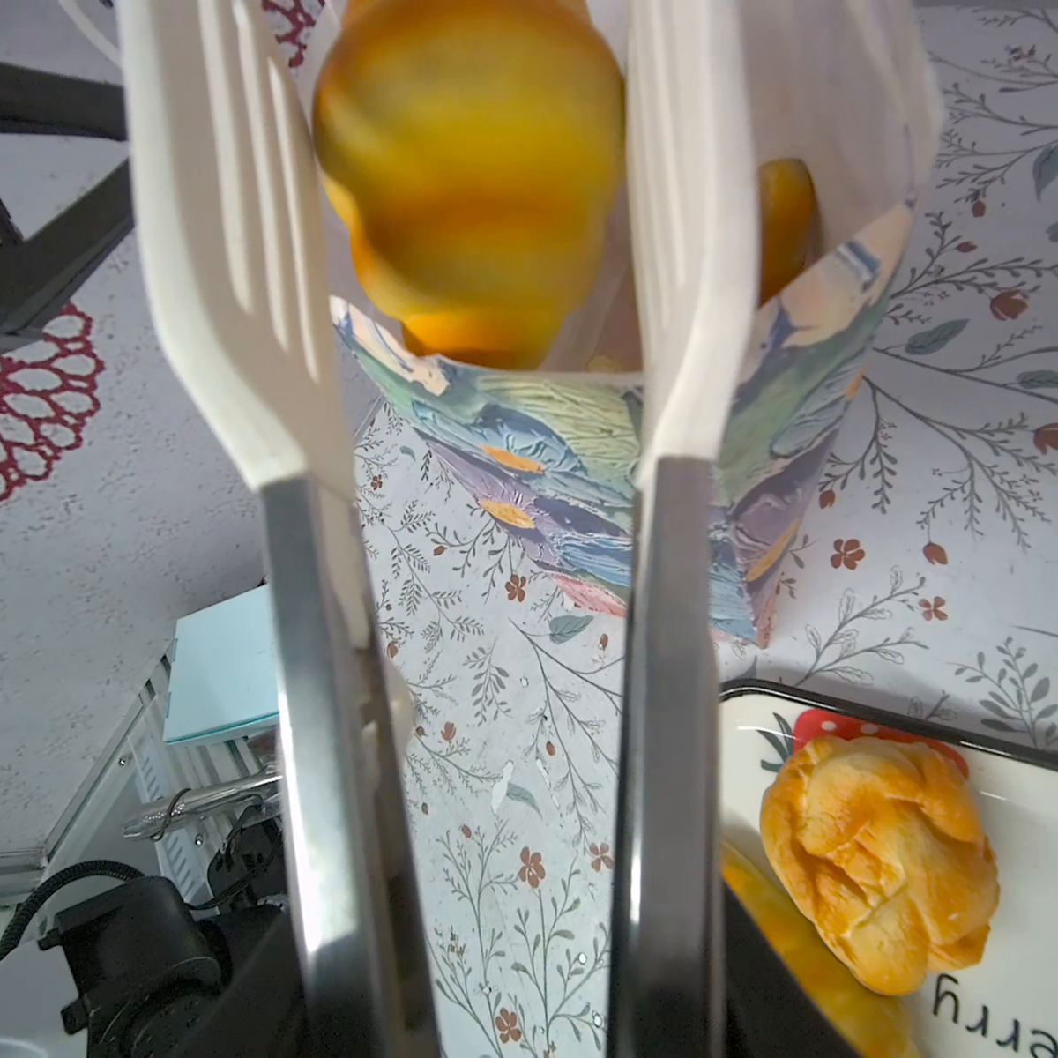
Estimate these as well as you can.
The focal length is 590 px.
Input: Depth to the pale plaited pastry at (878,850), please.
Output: Approximately 9.5 inches.
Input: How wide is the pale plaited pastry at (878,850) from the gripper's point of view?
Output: Approximately 3.1 inches.
